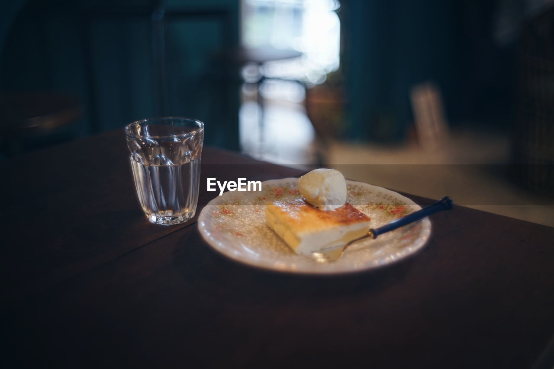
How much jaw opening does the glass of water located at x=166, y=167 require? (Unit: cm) 5.8 centimeters.
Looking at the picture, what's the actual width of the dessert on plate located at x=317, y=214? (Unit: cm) 6.1 centimeters.
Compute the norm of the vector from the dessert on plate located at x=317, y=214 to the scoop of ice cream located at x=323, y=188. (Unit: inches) 1.0 inches.
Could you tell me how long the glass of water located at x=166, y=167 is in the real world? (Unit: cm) 9.3 centimeters.
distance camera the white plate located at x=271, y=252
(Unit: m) 0.534 meters.
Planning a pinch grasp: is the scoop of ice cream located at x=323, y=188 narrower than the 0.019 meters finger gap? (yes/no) No.
